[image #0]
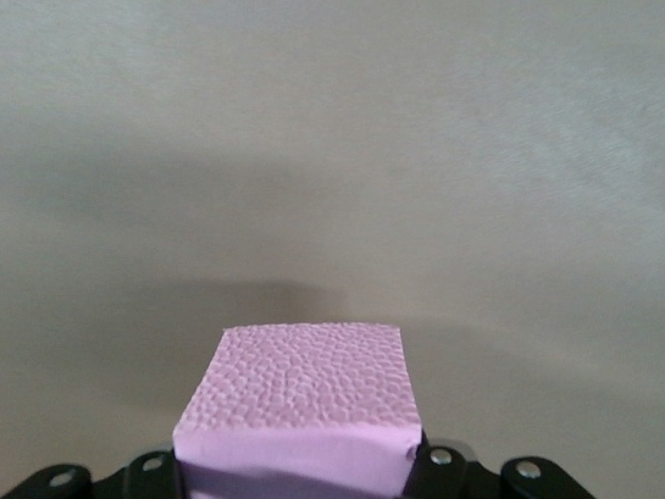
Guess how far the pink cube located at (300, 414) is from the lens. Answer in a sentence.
It's roughly 11.3 cm from the lens.
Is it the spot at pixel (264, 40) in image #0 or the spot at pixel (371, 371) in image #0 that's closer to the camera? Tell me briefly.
Looks like the spot at pixel (371, 371) in image #0.
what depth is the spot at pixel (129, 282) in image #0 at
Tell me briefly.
Looks like 23.5 cm.
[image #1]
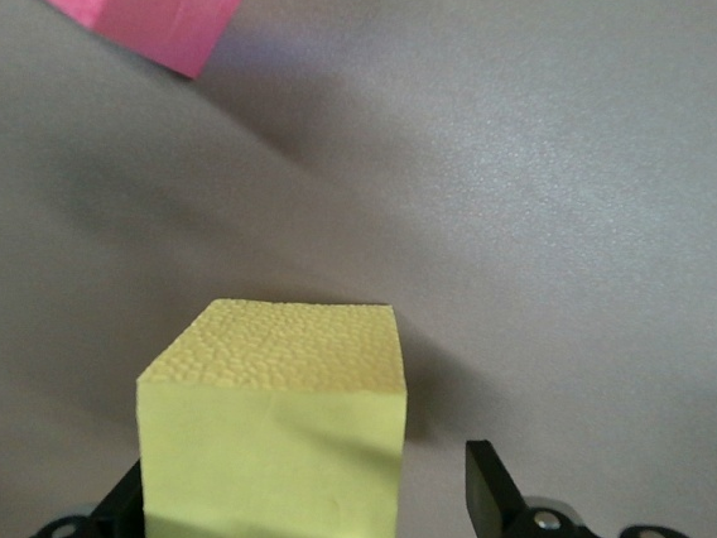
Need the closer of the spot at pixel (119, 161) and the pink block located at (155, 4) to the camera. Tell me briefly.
Going with the pink block located at (155, 4).
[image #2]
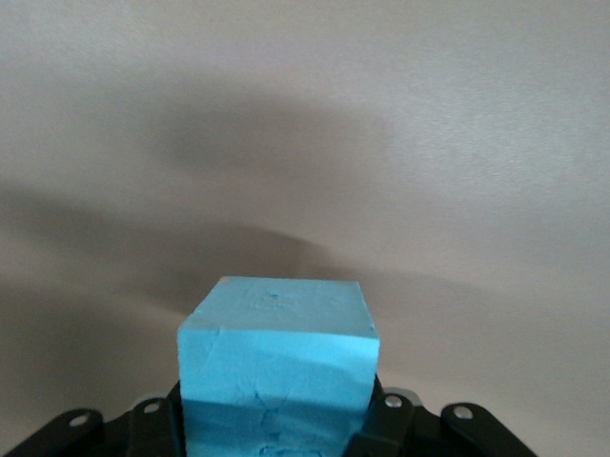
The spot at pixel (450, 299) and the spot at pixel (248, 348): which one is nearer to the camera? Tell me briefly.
the spot at pixel (248, 348)
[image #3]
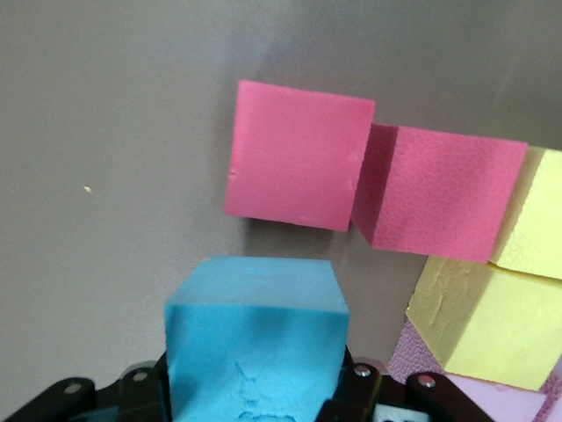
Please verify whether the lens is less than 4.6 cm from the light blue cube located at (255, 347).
No
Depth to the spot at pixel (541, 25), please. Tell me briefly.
19.0 cm or so.
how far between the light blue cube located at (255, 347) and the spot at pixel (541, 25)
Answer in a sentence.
My estimate is 22.9 cm.
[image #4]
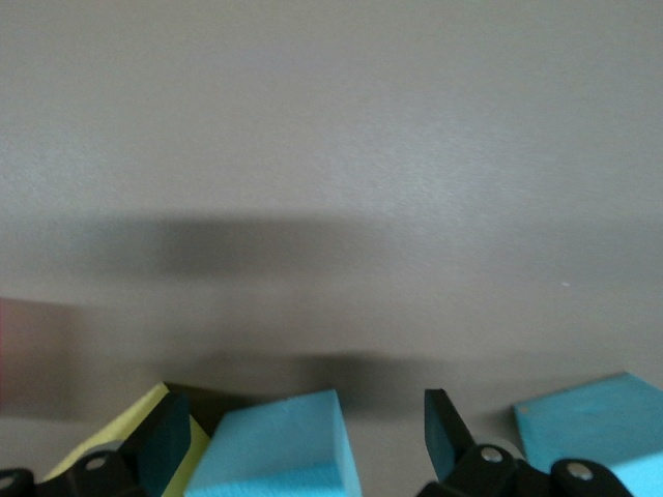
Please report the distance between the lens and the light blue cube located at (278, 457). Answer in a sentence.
The light blue cube located at (278, 457) sits about 15.3 cm away.
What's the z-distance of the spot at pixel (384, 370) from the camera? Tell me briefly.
Roughly 20.0 cm from the viewpoint.
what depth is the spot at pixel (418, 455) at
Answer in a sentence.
The depth is 20.4 cm.
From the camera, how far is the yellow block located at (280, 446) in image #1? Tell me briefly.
Maybe 10.4 cm.
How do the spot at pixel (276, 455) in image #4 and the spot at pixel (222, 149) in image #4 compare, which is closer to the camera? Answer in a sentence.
Pretty sure it's the spot at pixel (276, 455) in image #4.
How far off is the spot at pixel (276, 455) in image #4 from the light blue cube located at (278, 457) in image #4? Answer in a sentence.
It's about 0.2 cm.
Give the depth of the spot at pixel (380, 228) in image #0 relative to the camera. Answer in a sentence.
Its depth is about 22.2 cm.
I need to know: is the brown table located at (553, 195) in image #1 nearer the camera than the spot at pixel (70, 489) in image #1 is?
Yes
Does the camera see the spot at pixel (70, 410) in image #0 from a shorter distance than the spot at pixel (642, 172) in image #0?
No
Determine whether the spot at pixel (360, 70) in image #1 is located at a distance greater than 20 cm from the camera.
No
